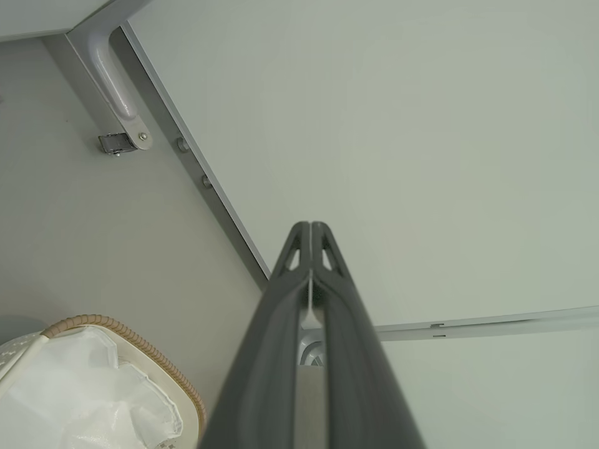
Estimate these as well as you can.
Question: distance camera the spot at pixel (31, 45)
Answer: 0.454 m

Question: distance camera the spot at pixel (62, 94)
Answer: 0.491 m

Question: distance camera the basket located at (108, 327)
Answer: 0.359 m

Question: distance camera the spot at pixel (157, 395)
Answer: 0.450 m

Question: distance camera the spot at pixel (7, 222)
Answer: 0.398 m

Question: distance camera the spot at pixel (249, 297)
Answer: 0.889 m

